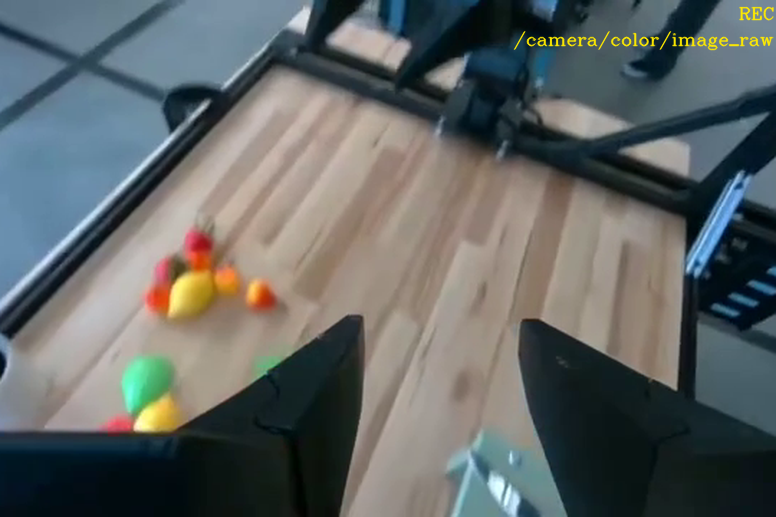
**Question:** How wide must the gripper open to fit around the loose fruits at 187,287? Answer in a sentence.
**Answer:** For the loose fruits at 187,287, the width is 4.8cm.

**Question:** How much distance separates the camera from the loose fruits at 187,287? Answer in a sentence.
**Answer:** Judging by eye, the loose fruits at 187,287 are 51.8cm from the camera.

